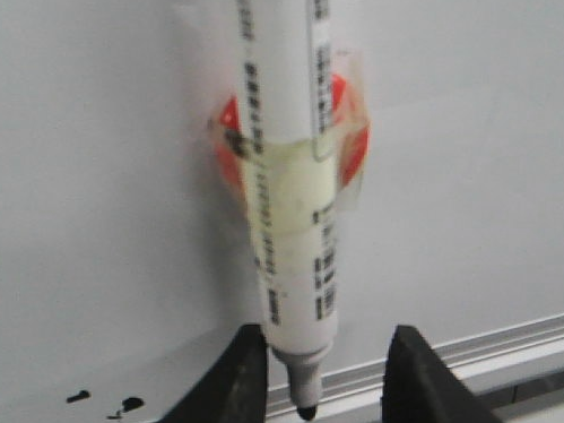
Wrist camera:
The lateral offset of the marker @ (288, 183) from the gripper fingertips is 6 mm left.
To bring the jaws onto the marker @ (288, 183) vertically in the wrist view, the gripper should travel 43 mm up.
